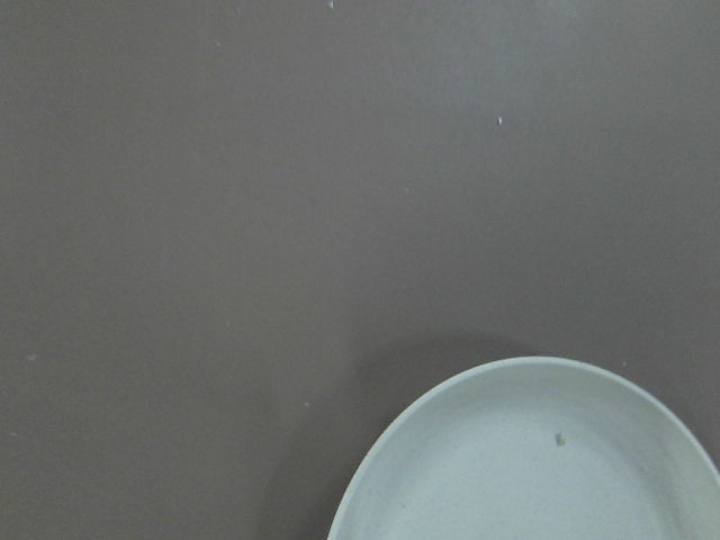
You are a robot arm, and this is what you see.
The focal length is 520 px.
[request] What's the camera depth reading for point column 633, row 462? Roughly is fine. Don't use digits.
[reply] twenty-six centimetres
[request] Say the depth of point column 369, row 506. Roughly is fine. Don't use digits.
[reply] twenty-two centimetres
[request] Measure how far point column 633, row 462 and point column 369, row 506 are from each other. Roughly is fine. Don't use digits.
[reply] fourteen centimetres
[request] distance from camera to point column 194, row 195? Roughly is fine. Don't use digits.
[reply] twenty-six centimetres
